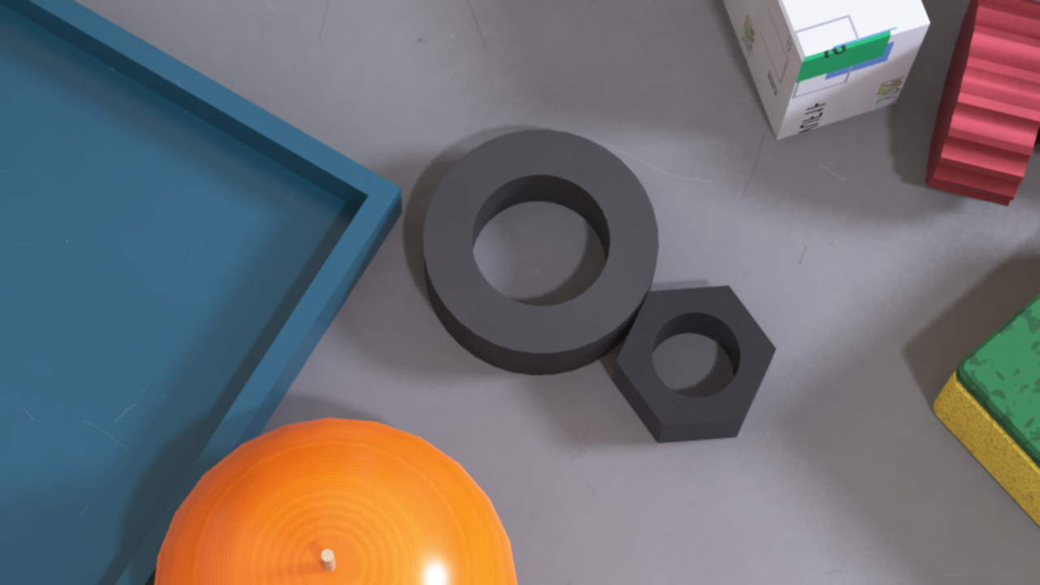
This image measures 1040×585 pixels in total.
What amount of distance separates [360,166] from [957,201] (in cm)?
14.4

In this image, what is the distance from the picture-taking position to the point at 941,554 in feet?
2.09

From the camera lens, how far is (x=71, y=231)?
0.65 metres

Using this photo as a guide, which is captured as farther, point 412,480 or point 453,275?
point 453,275

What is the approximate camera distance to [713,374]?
0.65m

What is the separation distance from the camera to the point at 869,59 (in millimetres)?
630

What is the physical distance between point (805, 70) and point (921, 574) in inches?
4.69

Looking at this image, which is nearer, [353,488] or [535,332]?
[353,488]

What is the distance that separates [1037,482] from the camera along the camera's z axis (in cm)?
61.7

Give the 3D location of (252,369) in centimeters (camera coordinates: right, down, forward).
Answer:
(-6.2, 1.8, 64.2)

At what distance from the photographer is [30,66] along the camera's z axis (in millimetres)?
663

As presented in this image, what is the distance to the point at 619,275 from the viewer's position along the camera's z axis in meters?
0.63

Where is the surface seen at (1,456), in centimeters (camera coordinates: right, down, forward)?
(-11.9, 3.8, 63.4)

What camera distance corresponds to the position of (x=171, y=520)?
0.62 meters

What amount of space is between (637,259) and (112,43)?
13.4 cm

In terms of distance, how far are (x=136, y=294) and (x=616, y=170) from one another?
0.12 meters

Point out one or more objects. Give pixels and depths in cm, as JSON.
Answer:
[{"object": "nut", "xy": [712, 322], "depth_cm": 63.9}]
